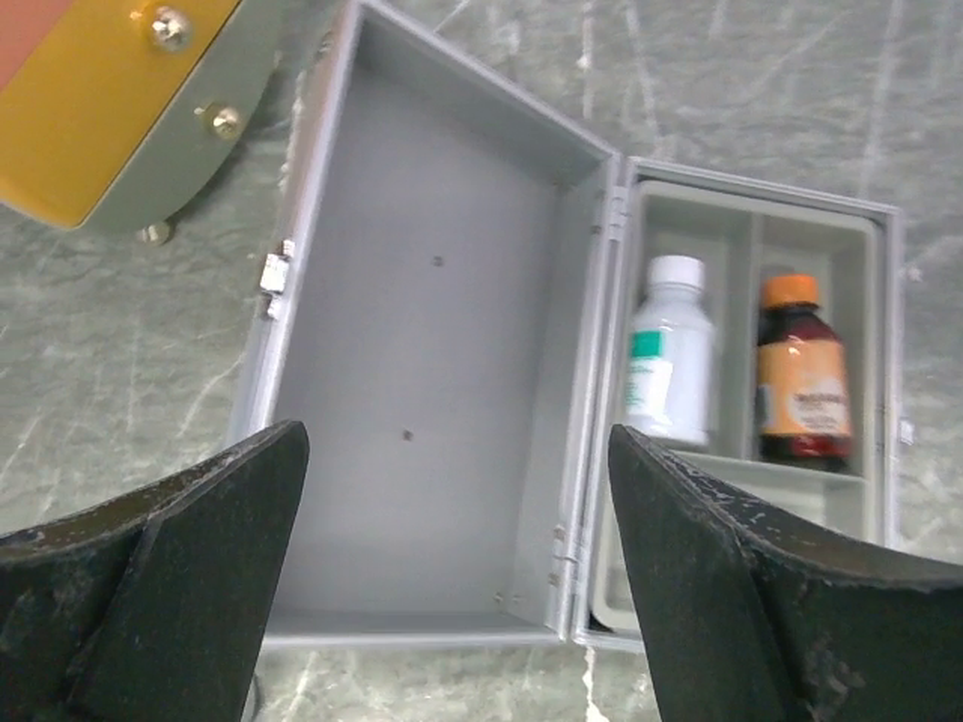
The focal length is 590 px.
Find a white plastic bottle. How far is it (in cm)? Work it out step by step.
Pixel: (670, 345)
Endpoints: (665, 440), (676, 256)
Apparent size = √((676 − 665)² + (440 − 256)²) = 184 px
Real size ≈ 9.9 cm
Depth = focal length × real size ÷ apparent size = 590 × 9.9 ÷ 184 = 31.7 cm
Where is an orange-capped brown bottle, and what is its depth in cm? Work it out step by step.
Pixel: (804, 390)
Endpoints: (796, 276), (807, 465)
Apparent size = √((807 − 796)² + (465 − 276)²) = 189 px
Real size ≈ 10.2 cm
Depth = focal length × real size ÷ apparent size = 590 × 10.2 ÷ 189 = 31.8 cm
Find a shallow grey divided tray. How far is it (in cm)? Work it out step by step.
Pixel: (449, 282)
Endpoints: (559, 642), (568, 121)
Apparent size = √((568 − 559)² + (642 − 121)²) = 521 px
Real size ≈ 25.4 cm
Depth = focal length × real size ÷ apparent size = 590 × 25.4 ÷ 521 = 28.8 cm
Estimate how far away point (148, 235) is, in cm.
40.6
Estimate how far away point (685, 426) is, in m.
0.292
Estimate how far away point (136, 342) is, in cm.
40.0
